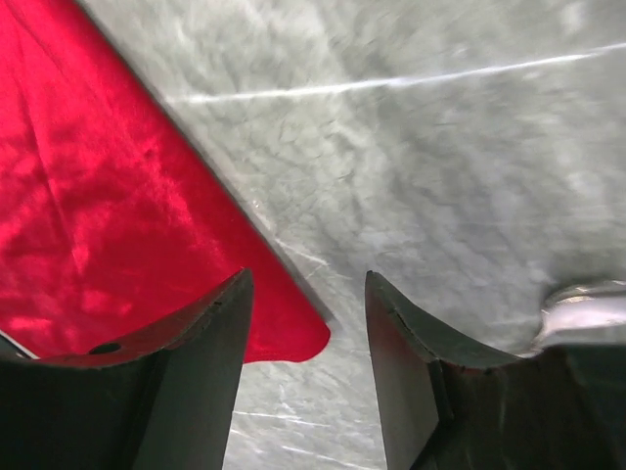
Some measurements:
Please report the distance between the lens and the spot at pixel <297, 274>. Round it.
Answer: Maybe 20 cm.
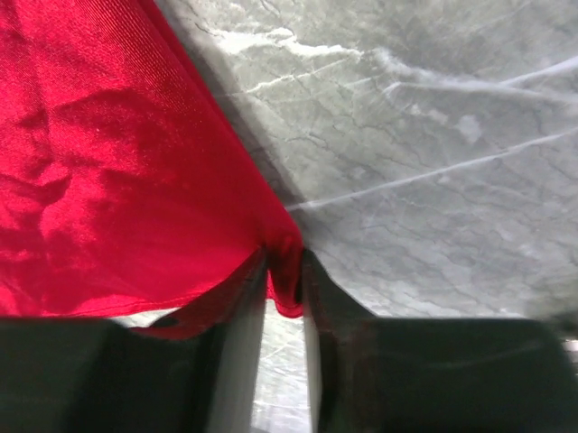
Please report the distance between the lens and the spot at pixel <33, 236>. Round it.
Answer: Maybe 17 cm.
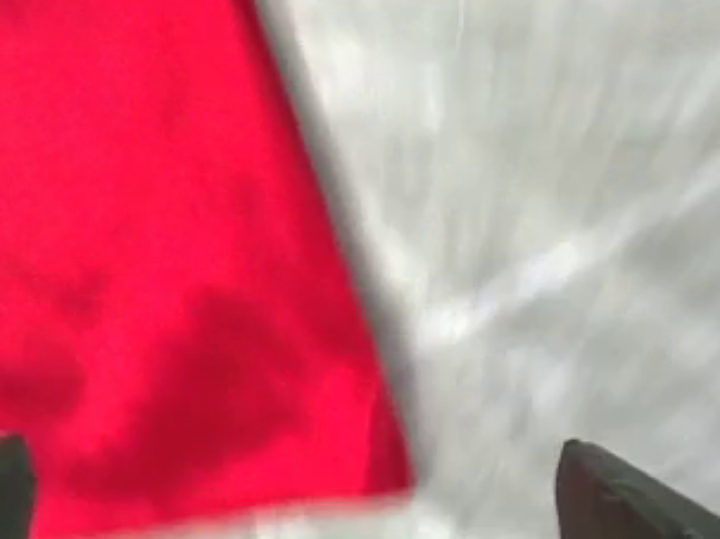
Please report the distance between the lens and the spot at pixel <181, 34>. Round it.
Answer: Maybe 27 cm.
